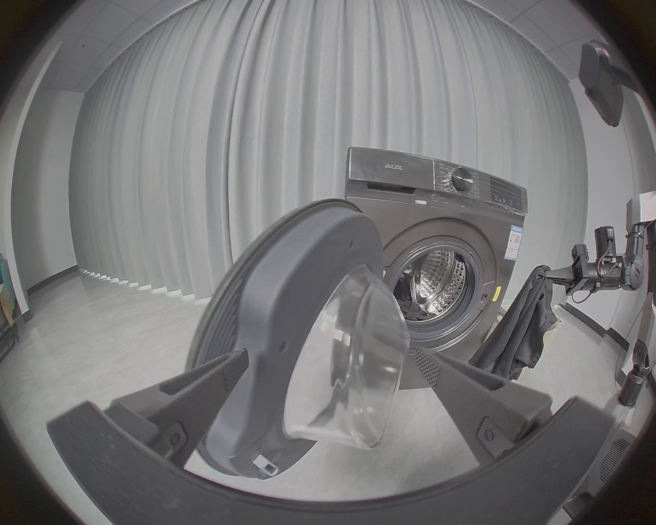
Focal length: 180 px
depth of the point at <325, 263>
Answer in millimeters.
157 millimeters
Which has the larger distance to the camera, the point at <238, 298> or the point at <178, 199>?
the point at <178, 199>
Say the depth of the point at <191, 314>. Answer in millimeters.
997 millimeters
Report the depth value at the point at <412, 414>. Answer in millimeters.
506 millimeters
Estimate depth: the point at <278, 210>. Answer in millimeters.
963 millimeters
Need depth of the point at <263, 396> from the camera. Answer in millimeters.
112 millimeters
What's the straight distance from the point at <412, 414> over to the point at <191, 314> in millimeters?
1357 millimeters
